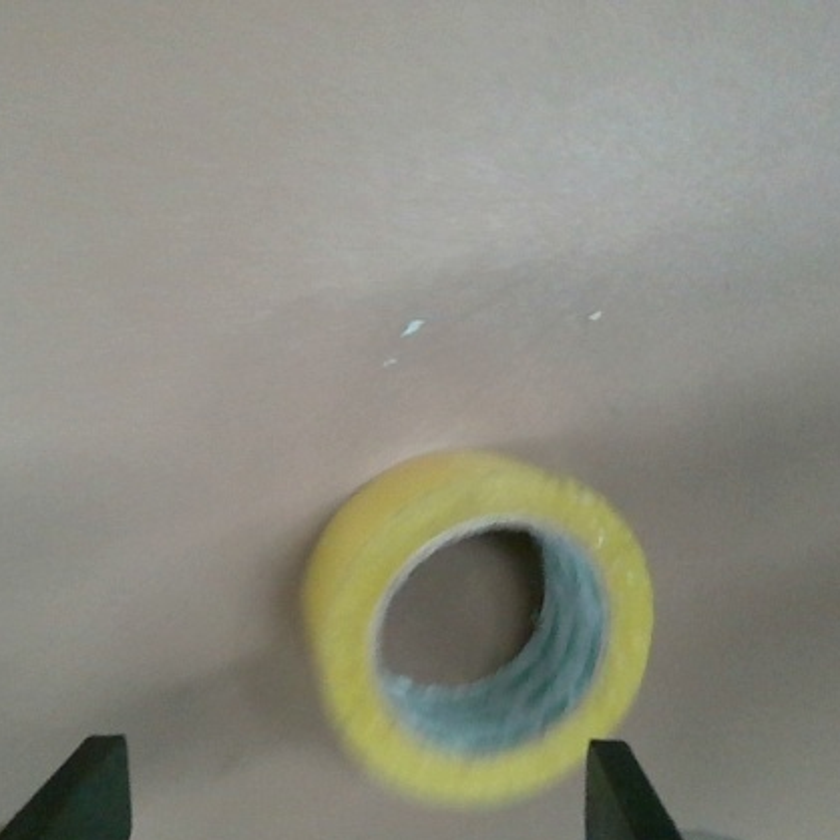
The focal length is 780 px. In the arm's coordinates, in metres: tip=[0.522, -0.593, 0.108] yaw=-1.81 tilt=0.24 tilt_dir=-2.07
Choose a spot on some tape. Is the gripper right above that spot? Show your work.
Tape: at (344, 625)
Going straight down, the gripper lands at: (318, 672)
Error right in the image ≈ 0.008 m
Error up in the image ≈ 0.014 m
Image right, in the arm's axes = (cos(yaw), sin(yaw)) = (cos(-1.81), sin(-1.81)) = (-0.237, -0.972)
Image up, in the arm's axes = (-sin(yaw), cos(yaw)) = (0.972, -0.237)
Move = error right × image right + error up × image up = 0.008 × (-0.237, -0.972) + 0.014 × (0.972, -0.237) = (0.012, -0.011) m
Target = tip + move = (0.522, -0.593) + (0.012, -0.011) = (0.534, -0.604) m
Distance to move = √(0.012² + (-0.011)²) = 0.016 m
Lined up (within 0.02 m)? 0.016 < 0.02, so yes
